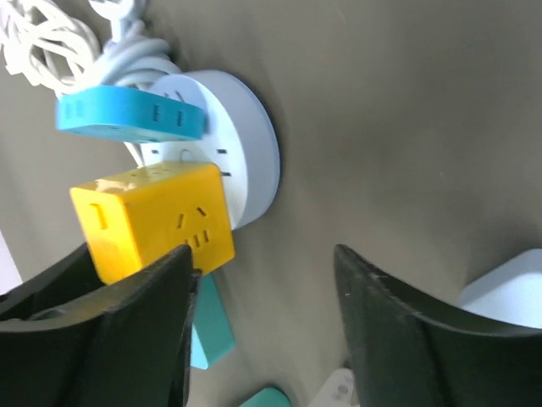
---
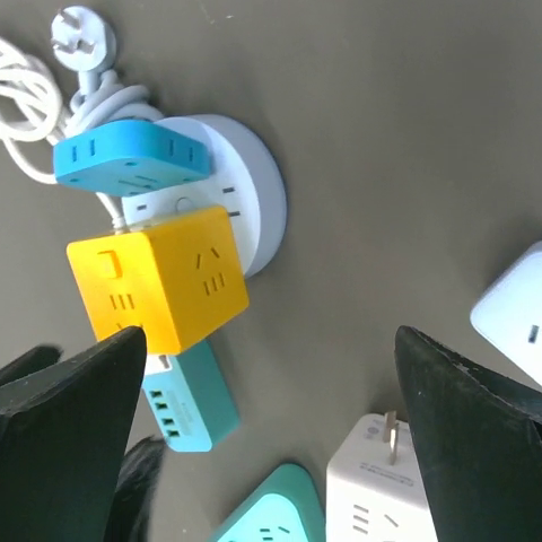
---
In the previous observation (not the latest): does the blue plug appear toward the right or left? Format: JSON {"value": "left"}
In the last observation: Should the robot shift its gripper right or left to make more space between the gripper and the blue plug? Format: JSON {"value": "right"}
